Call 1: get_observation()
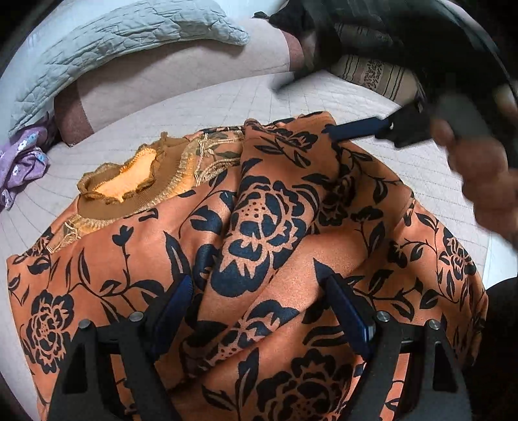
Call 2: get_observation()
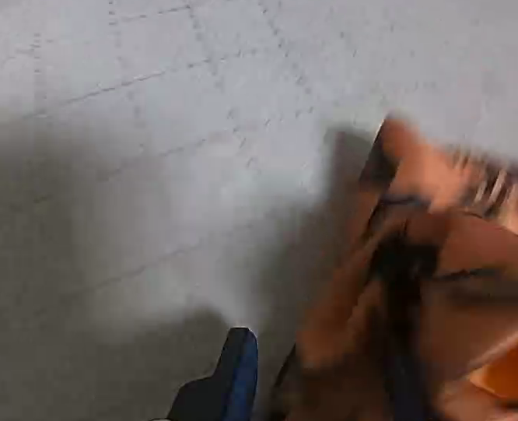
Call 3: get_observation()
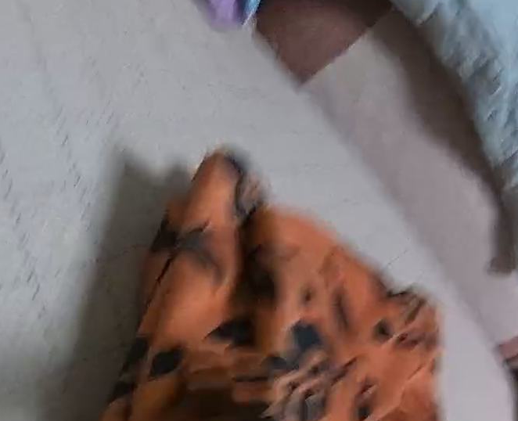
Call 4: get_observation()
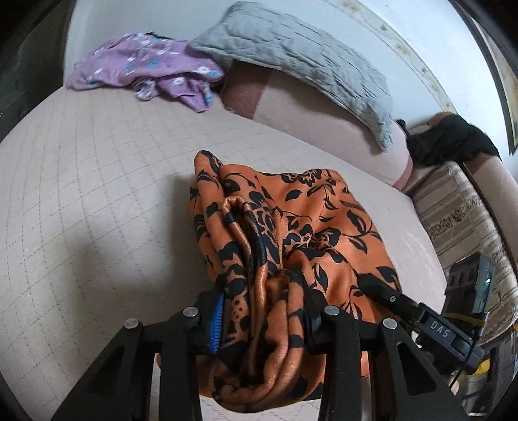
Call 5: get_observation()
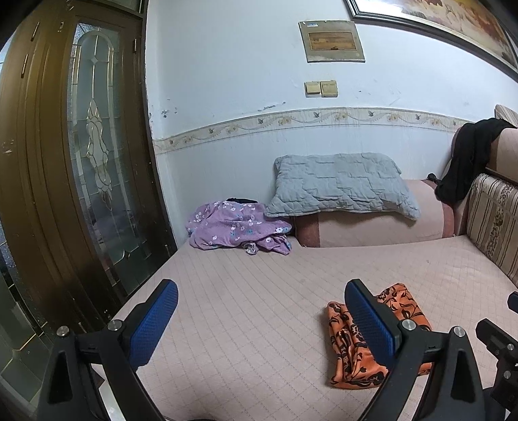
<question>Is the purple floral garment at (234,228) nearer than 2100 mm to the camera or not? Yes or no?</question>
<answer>yes</answer>
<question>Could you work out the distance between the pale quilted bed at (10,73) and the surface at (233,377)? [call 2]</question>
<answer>approx. 119 mm</answer>
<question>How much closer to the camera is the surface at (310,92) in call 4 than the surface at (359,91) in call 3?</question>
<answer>114 mm</answer>
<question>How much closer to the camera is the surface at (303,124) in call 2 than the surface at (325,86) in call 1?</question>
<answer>254 mm</answer>
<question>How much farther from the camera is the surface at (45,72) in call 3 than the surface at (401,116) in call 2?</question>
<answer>43 mm</answer>
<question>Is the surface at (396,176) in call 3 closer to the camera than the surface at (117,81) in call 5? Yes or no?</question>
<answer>yes</answer>
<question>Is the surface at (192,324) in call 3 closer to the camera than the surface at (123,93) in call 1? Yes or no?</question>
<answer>yes</answer>
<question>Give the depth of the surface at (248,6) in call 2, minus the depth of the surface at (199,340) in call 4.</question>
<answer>113 mm</answer>
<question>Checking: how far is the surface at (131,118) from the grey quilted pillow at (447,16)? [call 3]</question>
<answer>approx. 364 mm</answer>
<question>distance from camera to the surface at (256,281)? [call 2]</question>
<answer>approx. 129 mm</answer>
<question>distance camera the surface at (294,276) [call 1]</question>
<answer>approx. 115 mm</answer>
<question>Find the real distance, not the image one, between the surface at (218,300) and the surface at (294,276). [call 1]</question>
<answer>approx. 46 mm</answer>
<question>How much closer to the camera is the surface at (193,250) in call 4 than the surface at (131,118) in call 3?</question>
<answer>40 mm</answer>
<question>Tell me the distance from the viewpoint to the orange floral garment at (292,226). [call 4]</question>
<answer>approx. 165 mm</answer>
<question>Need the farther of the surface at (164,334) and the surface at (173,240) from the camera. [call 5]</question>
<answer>the surface at (173,240)</answer>
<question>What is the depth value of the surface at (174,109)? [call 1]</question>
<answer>approx. 319 mm</answer>
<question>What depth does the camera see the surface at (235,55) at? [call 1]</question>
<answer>approx. 403 mm</answer>
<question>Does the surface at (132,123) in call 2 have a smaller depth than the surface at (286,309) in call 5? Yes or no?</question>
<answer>yes</answer>
